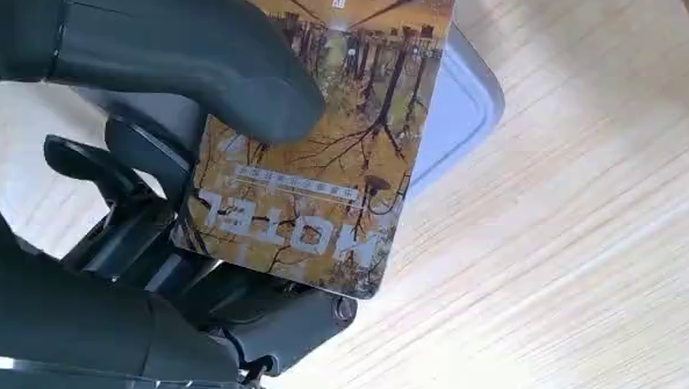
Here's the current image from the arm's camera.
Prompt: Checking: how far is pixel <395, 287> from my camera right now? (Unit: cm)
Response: approx. 22.9 centimeters

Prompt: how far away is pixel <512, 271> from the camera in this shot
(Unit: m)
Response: approx. 0.225 meters

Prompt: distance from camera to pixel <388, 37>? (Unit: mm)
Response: approx. 122 millimeters

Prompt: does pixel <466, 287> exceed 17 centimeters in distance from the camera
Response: yes

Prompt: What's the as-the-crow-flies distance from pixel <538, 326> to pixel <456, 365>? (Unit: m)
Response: approx. 0.044 meters

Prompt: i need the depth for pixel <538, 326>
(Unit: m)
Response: approx. 0.242 meters

